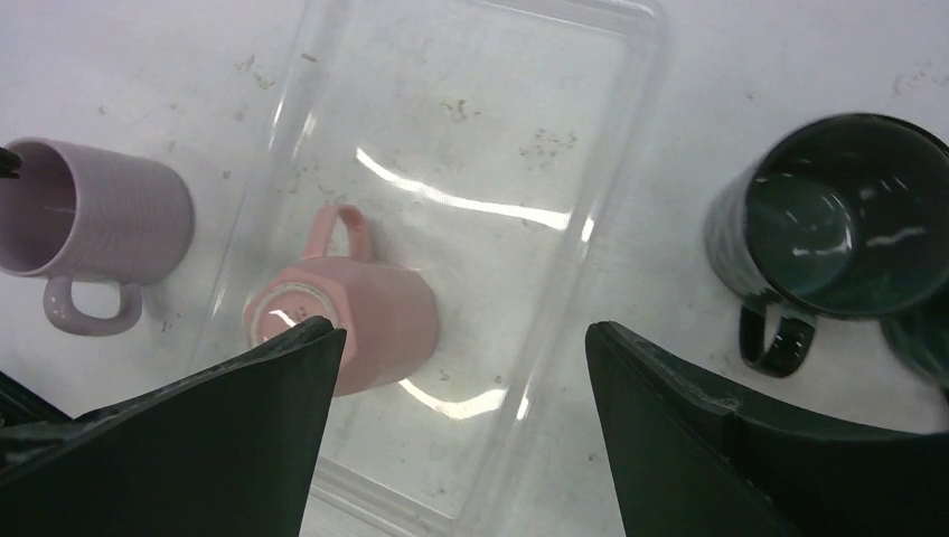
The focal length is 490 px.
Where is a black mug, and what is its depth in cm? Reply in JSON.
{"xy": [828, 220], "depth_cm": 28.1}
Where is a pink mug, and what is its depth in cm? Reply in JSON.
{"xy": [370, 295], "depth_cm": 25.0}
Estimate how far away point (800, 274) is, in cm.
28.6
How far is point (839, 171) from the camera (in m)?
0.251
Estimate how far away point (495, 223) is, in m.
0.330
